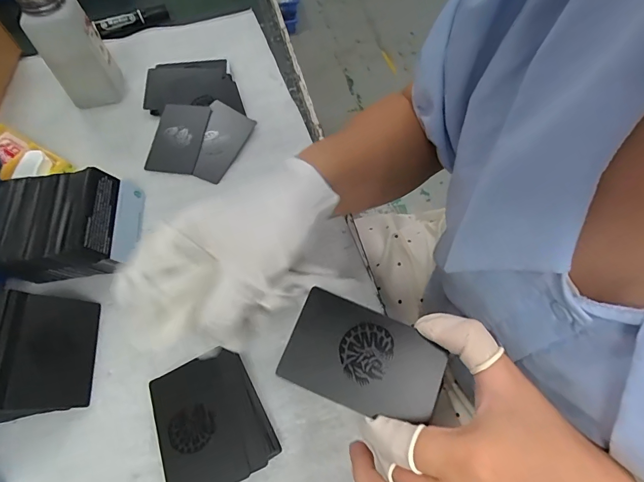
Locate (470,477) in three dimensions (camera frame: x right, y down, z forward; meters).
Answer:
(0.064, 0.101, 0.168)

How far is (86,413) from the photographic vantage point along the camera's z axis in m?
0.298

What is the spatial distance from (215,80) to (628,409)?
46.1cm

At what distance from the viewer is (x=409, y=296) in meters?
0.467

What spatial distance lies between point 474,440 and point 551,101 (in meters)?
0.169

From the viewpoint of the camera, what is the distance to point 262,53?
48.8 centimetres

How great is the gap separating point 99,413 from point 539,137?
350mm

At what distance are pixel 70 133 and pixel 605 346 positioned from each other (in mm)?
511

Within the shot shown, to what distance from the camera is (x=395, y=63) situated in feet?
5.326

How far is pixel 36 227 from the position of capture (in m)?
0.328

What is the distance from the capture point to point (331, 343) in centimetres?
21.8

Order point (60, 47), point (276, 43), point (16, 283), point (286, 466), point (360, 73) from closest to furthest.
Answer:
point (286, 466) < point (16, 283) < point (60, 47) < point (276, 43) < point (360, 73)

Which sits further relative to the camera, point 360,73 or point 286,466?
point 360,73

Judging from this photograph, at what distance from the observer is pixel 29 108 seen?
464mm

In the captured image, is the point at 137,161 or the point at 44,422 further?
the point at 137,161

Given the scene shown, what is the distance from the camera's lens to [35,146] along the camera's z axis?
408mm

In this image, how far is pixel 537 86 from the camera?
20.6cm

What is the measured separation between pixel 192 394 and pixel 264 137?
26.6 centimetres

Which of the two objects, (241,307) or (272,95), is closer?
(241,307)

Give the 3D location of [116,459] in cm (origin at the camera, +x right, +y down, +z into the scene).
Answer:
(-14.9, 15.9, 28.5)

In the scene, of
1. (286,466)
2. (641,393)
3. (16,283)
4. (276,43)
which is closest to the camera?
(641,393)

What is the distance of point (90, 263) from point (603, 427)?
0.375 meters

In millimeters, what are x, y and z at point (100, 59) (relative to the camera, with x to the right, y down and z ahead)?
(-237, -193, 419)
